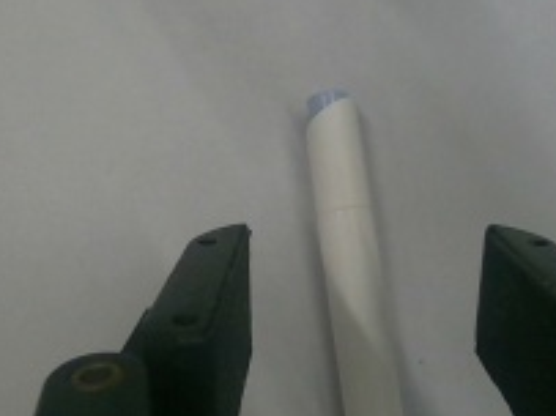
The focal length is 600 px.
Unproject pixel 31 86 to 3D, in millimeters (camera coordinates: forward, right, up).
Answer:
(151, -61, 30)

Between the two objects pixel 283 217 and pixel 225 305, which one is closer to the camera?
pixel 225 305

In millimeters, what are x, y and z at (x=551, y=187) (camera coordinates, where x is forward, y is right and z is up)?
(148, 69, 5)

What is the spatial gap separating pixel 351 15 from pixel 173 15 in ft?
0.151

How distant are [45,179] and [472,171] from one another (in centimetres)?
10.5

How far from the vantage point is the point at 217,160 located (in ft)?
0.486

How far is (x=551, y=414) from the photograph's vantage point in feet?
0.247

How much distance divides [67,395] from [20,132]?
0.102 meters

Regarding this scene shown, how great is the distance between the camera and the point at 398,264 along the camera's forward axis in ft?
0.471

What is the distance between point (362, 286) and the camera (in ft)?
0.437

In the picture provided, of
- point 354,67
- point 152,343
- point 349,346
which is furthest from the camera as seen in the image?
point 354,67

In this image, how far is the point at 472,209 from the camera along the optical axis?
0.147m

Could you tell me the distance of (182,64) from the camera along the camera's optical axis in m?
0.153

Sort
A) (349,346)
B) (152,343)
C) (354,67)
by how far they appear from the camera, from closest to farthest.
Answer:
(152,343)
(349,346)
(354,67)

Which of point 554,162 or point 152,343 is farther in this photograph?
point 554,162

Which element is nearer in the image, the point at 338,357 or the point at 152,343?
the point at 152,343

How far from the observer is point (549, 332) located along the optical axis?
76 millimetres

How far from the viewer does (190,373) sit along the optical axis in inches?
2.67

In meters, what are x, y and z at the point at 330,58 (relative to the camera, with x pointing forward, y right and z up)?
(0.154, 0.014, 0.038)

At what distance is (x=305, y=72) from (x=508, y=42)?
5.4 cm

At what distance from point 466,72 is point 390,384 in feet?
0.267

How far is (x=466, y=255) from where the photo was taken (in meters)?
0.144

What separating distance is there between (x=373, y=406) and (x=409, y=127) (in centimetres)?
6.9
